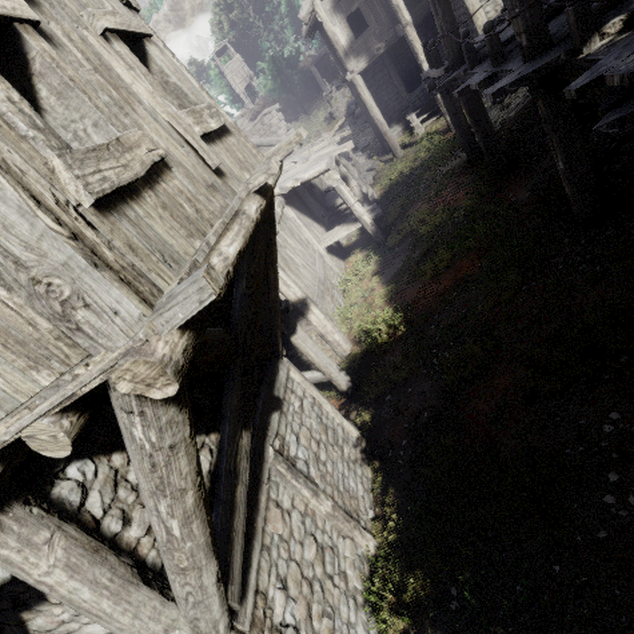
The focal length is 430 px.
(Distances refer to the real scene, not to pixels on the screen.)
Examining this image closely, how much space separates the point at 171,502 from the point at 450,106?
14.4 metres

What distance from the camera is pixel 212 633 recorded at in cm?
370

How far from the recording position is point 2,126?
225cm

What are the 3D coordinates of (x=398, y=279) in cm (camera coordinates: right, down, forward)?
(249, -114, 1354)

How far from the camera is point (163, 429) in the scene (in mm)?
2439

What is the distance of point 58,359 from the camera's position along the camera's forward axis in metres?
2.33

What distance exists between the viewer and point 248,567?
4.59 metres

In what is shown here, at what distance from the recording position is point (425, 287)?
12.0 metres

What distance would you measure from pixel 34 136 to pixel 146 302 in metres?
1.12

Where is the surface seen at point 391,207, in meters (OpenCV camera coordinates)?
(3.02, -4.45, 18.05)

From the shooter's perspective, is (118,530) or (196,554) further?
(118,530)

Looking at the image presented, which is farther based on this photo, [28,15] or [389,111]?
[389,111]

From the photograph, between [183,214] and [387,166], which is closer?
[183,214]

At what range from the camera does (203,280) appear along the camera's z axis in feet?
7.38

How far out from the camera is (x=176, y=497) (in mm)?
2738

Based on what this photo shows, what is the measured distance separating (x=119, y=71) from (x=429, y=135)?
60.2ft

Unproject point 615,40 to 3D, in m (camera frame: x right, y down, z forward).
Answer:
(3.69, -3.41, 5.76)

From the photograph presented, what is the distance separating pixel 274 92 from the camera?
161 feet

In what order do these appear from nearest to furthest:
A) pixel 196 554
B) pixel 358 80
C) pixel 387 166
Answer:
pixel 196 554 → pixel 358 80 → pixel 387 166

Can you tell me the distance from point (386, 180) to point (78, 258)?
20.9m

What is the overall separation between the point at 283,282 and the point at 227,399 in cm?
783

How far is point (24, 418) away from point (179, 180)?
2247 millimetres

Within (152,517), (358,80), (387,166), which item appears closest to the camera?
(152,517)
